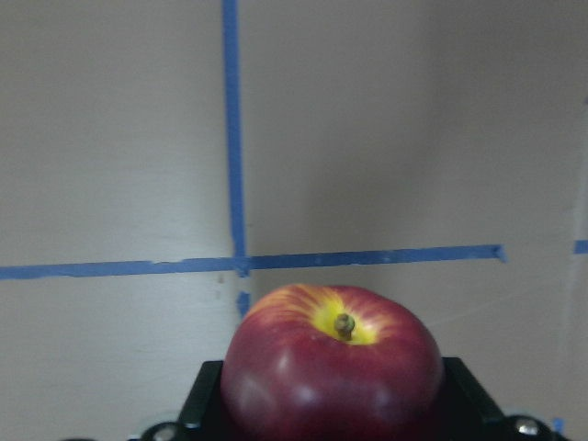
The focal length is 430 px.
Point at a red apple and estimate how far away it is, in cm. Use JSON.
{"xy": [327, 363], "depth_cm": 13.1}
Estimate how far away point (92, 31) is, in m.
0.274
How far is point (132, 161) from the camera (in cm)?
29.0
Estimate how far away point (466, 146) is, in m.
0.288
